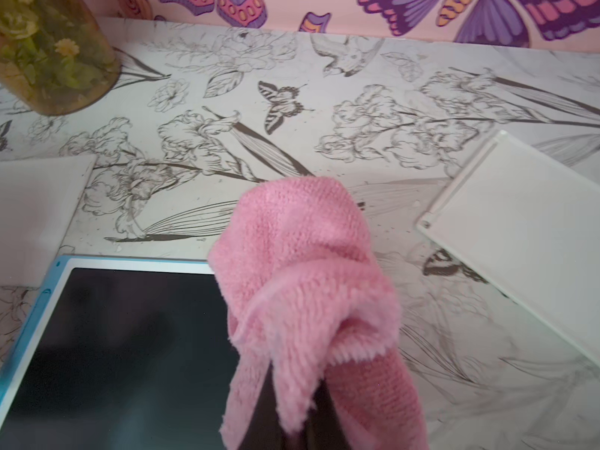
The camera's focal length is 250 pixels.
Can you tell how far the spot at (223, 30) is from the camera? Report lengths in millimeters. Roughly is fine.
417 mm.
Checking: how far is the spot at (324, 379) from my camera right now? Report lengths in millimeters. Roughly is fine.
79 mm.
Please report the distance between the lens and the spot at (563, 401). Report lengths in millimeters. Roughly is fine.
186 mm.
